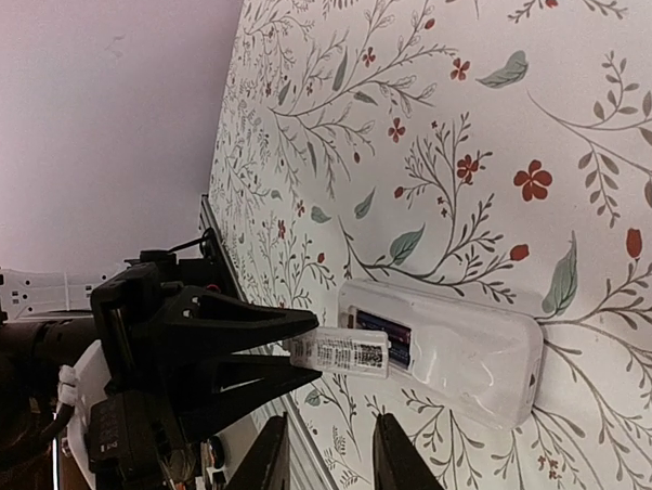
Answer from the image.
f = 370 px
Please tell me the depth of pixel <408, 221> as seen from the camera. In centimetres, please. 19.7
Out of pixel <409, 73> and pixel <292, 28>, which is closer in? pixel <409, 73>
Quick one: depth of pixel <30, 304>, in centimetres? 36.6
